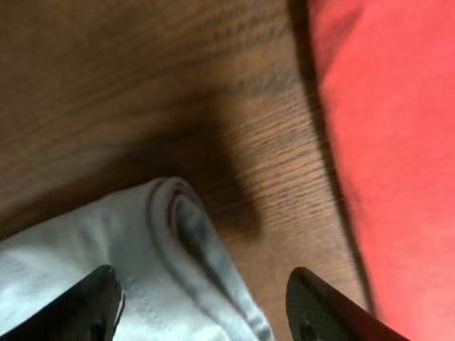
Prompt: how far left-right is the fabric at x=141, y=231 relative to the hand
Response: Left 18 mm.

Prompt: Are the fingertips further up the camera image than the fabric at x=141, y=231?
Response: No.

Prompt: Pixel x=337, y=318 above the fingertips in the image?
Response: No.

